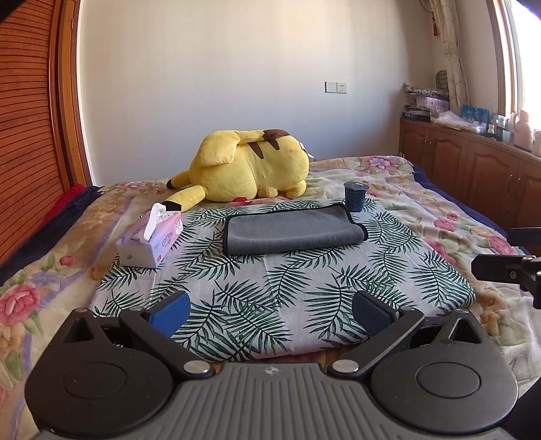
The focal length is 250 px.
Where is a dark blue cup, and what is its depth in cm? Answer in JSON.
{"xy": [355, 191], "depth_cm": 62.6}
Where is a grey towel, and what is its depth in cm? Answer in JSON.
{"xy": [329, 226], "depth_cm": 54.9}
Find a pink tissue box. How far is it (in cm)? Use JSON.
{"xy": [136, 254], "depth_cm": 43.3}
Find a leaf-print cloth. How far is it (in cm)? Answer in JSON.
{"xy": [271, 304], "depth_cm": 36.5}
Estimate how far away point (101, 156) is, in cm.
156.3
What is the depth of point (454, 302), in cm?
32.8
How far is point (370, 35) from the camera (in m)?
1.383
